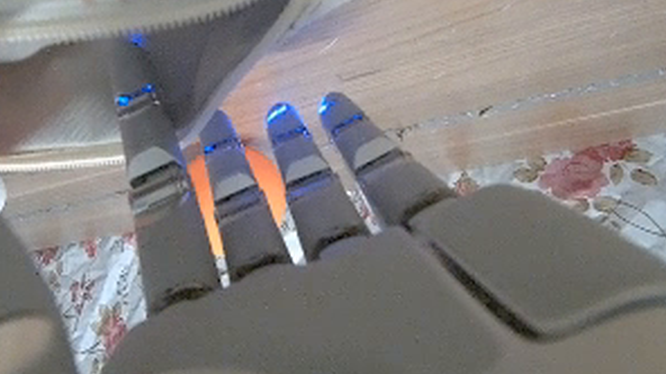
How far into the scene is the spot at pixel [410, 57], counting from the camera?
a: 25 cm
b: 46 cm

a

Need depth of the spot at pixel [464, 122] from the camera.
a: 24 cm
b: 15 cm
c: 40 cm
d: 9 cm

c

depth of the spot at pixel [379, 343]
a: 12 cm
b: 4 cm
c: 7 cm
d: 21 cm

c

